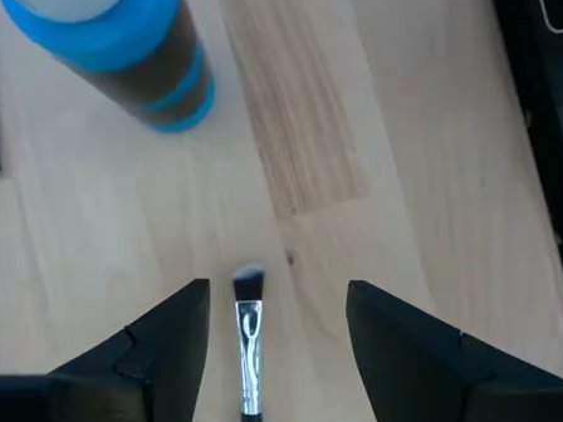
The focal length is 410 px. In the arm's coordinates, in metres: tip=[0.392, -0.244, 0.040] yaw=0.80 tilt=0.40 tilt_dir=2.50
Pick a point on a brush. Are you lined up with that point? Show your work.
Brush: at (249, 276)
Going straight down, the gripper lands at: (274, 283)
Offset right in the image ≈ -0.009 m
Offset up in the image ≈ 0.002 m
Image right, in the arm's axes = (cos(yaw), sin(yaw)) = (cos(0.80), sin(0.80)) = (0.697, 0.717)
Image up, in the arm's axes = (-sin(yaw), cos(yaw)) = (-0.717, 0.697)
Move = offset right × image right + offset up × image up = -0.009 × (0.697, 0.717) + 0.002 × (-0.717, 0.697) = (-0.008, -0.005) m
Goal = tip + move = (0.392, -0.244) + (-0.008, -0.005) = (0.384, -0.249) m
Length of the move = √((-0.008)² + (-0.005)²) = 0.009 m
Lined up (within 0.02 m)? 0.009 < 0.02, so yes
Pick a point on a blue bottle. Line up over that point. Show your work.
Blue bottle: at (123, 39)
Going straight down, the gripper lands at: (274, 283)
Offset right in the image ≈ -0.030 m
Offset up in the image ≈ 0.053 m
Image right, in the arm's axes = (cos(yaw), sin(yaw)) = (cos(0.80), sin(0.80)) = (0.697, 0.717)
Image up, in the arm's axes = (-sin(yaw), cos(yaw)) = (-0.717, 0.697)
Move = offset right × image right + offset up × image up = -0.030 × (0.697, 0.717) + 0.053 × (-0.717, 0.697) = (-0.059, 0.015) m
Goal = tip + move = (0.392, -0.244) + (-0.059, 0.015) = (0.333, -0.229) m
Length of the move = √((-0.059)² + 0.015²) = 0.061 m
Already lined up (within 0.02 m)? 0.061 ≥ 0.02, so no
